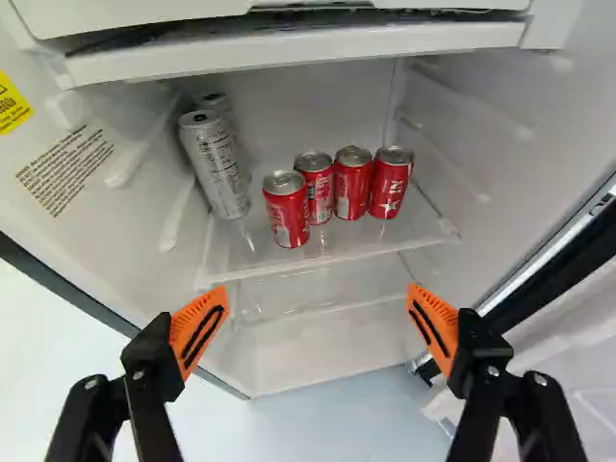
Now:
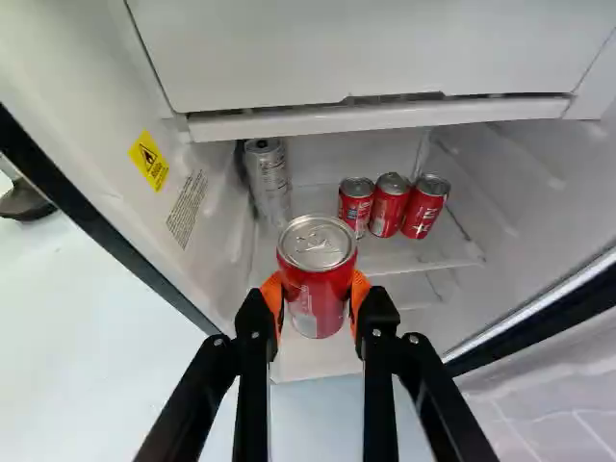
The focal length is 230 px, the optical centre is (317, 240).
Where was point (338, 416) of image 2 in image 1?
[322, 427]
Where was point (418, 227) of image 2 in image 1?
[386, 205]
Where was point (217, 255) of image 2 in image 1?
[131, 238]
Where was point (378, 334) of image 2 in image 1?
on the gripper
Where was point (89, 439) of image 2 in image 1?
out of view
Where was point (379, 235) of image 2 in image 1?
[345, 218]
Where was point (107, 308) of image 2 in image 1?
[62, 331]
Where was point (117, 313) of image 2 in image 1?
[73, 335]
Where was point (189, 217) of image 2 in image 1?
[69, 179]
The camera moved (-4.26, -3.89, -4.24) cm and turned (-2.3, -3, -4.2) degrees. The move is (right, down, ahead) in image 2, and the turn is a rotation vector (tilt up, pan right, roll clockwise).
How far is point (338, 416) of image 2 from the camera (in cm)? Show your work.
In image 1: (322, 427)
Lens distortion: small
Corrected for the turn = (322, 427) rotated by (2.3, 3, 4.2) degrees = (321, 413)
Shift in x = 321 - 338 = -17 px
Pixels from centre = 321 - 317 = 4 px
Depth = (focal length * move right - pixels from centre * move ahead) / shift = (230 * (-4.26) - 4 * (-4.24)) / (-17) = (-979.8 - (-16.96)) / (-17) = -962.84 / (-17) = 56.6 cm
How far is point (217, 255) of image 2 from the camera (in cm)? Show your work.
In image 1: (131, 238)
Lens distortion: small
Corrected for the turn = (131, 238) rotated by (2.3, 3, 4.2) degrees = (151, 216)
Shift in x = 151 - 217 = -66 px
Pixels from centre = 151 - 317 = -166 px
Depth = (focal length * move right - pixels from centre * move ahead) / shift = (230 * (-4.26) - (-166) * (-4.24)) / (-66) = (-979.8 - 703.84) / (-66) = -1683.64 / (-66) = 25.5 cm
